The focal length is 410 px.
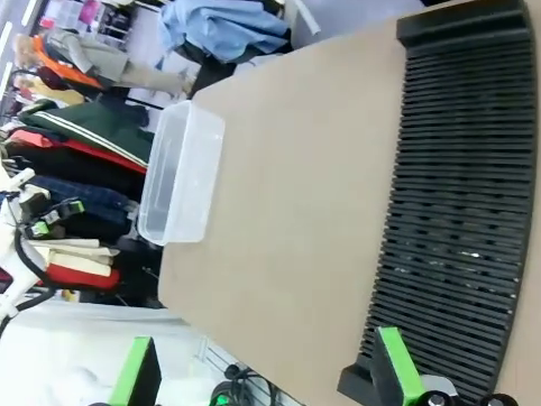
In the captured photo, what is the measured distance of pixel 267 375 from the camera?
0.642 m

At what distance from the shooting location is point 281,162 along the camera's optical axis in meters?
0.727

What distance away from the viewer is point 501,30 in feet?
1.268

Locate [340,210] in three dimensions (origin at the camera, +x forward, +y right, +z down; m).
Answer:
(0.585, 0.102, 0.010)

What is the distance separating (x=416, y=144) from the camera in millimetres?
469

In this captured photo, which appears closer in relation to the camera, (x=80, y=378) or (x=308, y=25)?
(x=80, y=378)

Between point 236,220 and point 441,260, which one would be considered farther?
point 236,220

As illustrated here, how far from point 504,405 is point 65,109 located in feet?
6.625

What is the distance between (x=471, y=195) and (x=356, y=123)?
238mm

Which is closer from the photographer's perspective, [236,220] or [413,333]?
[413,333]

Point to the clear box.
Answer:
(182, 172)

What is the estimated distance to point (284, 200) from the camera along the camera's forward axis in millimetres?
699

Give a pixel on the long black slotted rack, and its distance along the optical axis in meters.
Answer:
(459, 208), 0.407 meters

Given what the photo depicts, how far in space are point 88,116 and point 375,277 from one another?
167.0 centimetres

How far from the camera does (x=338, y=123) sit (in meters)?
0.622

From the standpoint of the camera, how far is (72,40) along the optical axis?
2.695 metres

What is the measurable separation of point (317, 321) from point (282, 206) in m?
0.212

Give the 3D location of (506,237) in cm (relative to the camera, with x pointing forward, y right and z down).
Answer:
(35.5, 23.4, 3.1)

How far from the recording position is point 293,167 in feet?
2.272
